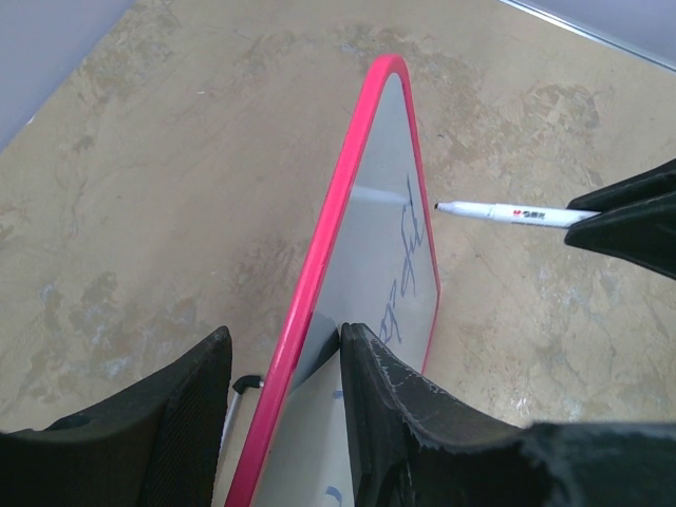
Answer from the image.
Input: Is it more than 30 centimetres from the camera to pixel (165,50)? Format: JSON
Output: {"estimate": true}
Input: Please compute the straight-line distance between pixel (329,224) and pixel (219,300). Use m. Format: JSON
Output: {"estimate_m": 0.318}
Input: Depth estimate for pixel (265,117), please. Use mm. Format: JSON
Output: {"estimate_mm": 486}
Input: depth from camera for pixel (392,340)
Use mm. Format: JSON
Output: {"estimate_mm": 236}
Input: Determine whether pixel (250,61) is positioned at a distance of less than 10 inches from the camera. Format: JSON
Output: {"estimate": false}
